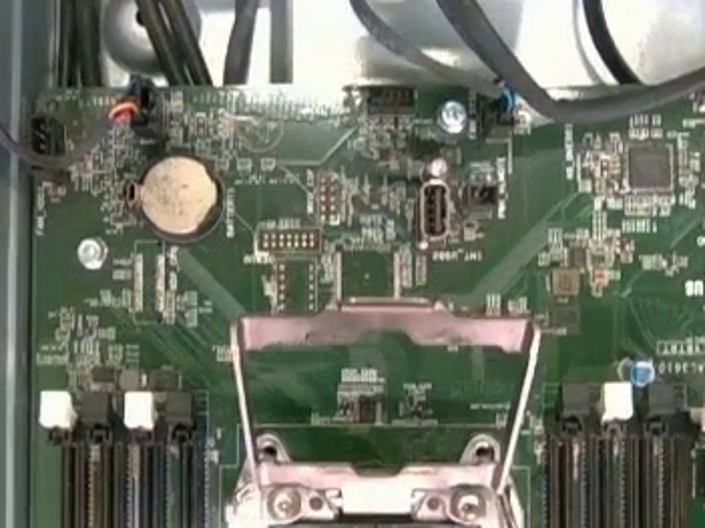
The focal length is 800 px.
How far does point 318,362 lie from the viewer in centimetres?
20.5

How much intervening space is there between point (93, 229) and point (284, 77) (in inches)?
2.68

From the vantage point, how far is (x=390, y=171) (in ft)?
0.694

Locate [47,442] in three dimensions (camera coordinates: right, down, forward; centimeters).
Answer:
(-7.9, 4.6, 20.0)

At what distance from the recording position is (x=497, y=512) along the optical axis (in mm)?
199

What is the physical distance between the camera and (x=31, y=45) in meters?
0.214

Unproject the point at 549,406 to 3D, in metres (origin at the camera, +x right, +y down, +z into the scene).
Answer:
(0.051, 0.037, 0.204)

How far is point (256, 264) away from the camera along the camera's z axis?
20.8cm

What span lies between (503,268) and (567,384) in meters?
0.034

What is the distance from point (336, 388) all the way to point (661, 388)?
0.260 feet

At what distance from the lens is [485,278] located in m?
0.208

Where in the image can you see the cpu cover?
[382,320]

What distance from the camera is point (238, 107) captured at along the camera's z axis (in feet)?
0.699

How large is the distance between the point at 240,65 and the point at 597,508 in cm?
15.3

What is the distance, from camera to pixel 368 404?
8.06 inches
